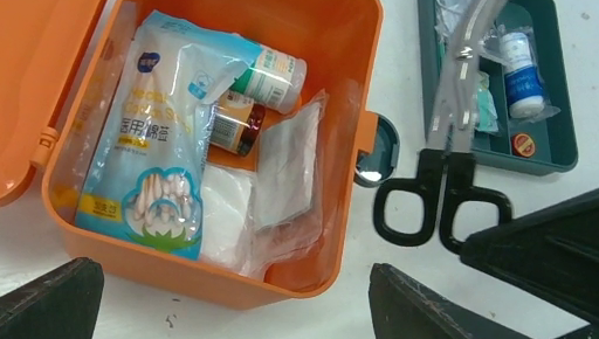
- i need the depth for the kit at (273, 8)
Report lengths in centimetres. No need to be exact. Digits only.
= 38
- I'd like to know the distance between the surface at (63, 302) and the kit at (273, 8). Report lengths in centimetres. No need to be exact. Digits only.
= 31
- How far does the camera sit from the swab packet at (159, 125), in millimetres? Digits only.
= 335
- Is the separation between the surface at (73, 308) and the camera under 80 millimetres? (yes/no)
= No.
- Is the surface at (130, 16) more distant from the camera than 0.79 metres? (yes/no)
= No.
